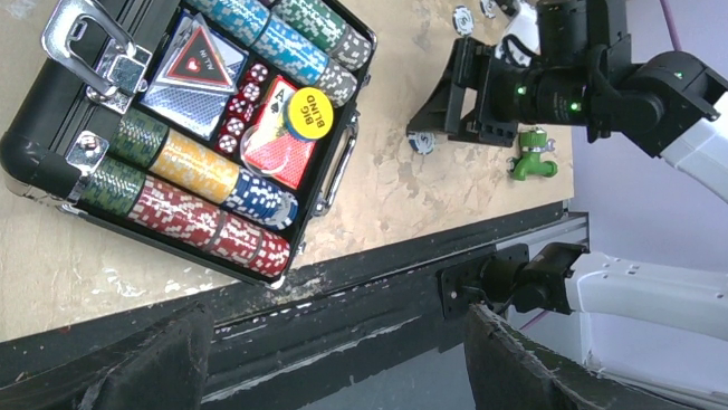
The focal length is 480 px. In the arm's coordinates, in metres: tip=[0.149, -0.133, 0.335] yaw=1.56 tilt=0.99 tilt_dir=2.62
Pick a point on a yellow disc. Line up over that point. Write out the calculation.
Yellow disc: at (309, 111)
Where the gripper would land: (121, 250)
Error right in the image ≈ 0.162 m
Error up in the image ≈ 0.135 m
Image right, in the arm's axes = (cos(yaw), sin(yaw)) = (cos(1.56), sin(1.56)) = (0.011, 1.000)
Image up, in the arm's axes = (-sin(yaw), cos(yaw)) = (-1.000, 0.011)
Move = error right × image right + error up × image up = 0.162 × (0.011, 1.000) + 0.135 × (-1.000, 0.011) = (-0.133, 0.163) m
Target = tip + move = (0.149, -0.133) + (-0.133, 0.163) = (0.016, 0.030) m
Length of the move = √((-0.133)² + 0.163²) = 0.210 m
Lined up already (within 0.02 m)? 0.210 ≥ 0.02, so no
